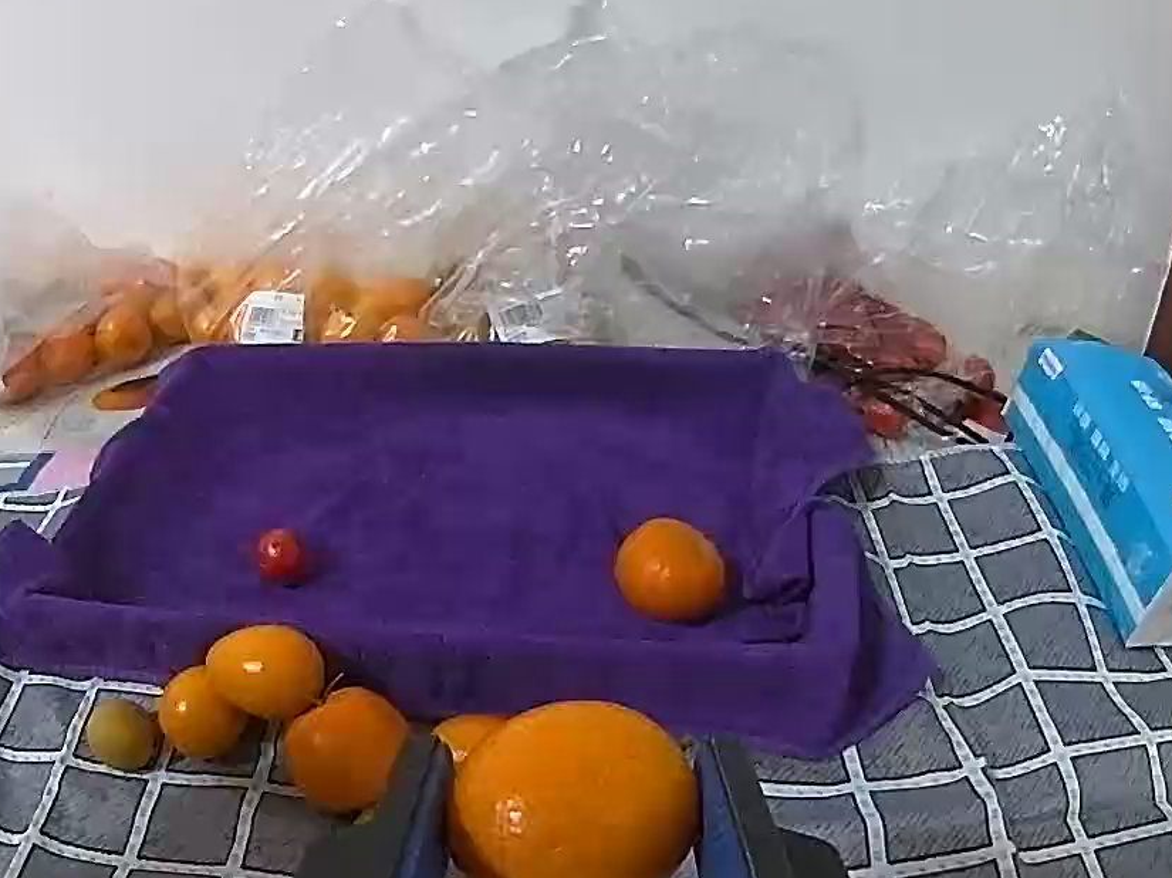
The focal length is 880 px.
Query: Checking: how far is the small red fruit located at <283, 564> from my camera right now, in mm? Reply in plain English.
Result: About 353 millimetres.
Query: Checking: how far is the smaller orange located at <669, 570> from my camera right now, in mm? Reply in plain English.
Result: I'd say 330 millimetres.
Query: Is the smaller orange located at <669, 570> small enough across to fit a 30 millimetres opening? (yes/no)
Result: No.
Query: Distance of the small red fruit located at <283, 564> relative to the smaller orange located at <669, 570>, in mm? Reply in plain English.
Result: Looks like 159 millimetres.
